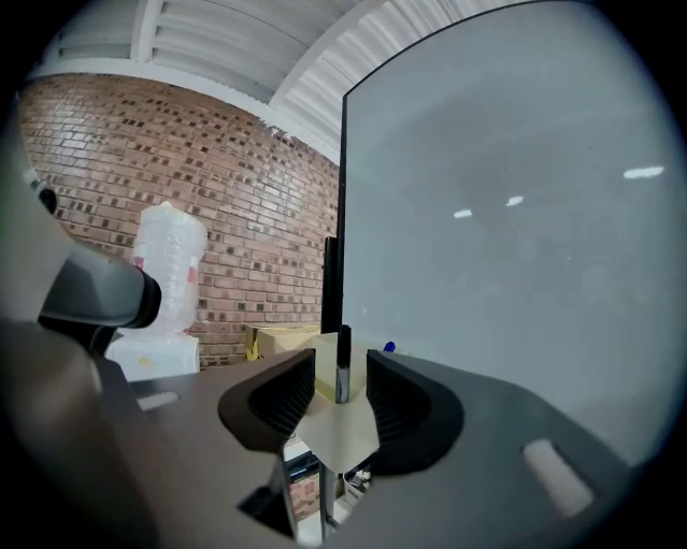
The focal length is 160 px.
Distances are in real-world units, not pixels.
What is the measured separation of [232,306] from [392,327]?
0.88m

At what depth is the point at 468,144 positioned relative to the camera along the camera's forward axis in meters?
0.14

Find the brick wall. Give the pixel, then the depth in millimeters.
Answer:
(216,184), 728 millimeters

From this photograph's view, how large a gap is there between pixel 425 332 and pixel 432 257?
85 millimetres

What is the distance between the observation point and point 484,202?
0.429 ft

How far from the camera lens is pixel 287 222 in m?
1.06

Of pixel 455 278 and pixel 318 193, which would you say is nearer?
pixel 455 278

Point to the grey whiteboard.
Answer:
(505, 216)

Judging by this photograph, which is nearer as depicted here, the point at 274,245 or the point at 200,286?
the point at 200,286

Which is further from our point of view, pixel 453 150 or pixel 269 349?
pixel 269 349

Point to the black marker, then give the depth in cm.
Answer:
(342,343), 9.8 cm

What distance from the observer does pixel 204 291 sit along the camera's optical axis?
67.4cm

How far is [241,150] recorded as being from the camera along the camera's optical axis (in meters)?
0.82

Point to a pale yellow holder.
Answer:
(331,431)

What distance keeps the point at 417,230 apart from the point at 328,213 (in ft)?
4.15

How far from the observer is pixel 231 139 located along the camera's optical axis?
77.1 cm

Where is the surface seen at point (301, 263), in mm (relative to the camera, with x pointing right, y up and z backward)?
(-291, 74, -1103)

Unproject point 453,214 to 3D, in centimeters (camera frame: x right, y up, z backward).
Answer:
(12.4, 6.8, -15.7)

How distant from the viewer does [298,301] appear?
1.05m

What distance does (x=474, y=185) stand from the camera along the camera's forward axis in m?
0.14

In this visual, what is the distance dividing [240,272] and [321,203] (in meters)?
0.86
